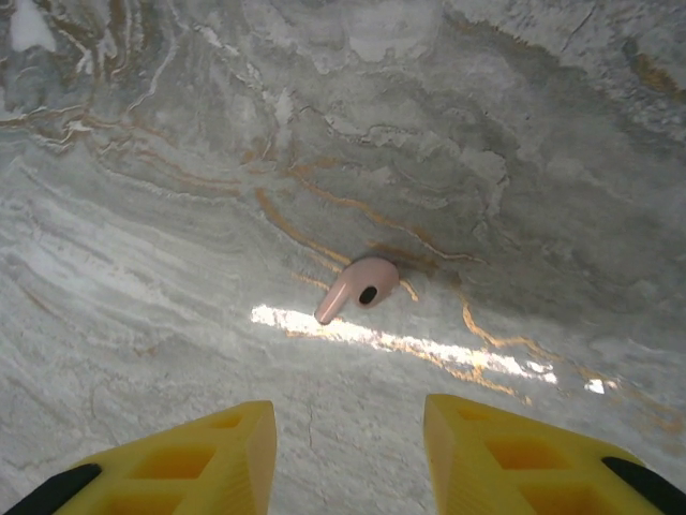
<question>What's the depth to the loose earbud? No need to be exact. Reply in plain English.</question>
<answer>The loose earbud sits 12 centimetres from the camera.</answer>
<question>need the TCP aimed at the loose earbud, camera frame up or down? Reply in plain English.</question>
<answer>The gripper, to aim squarely at the loose earbud, must move in the image up.</answer>
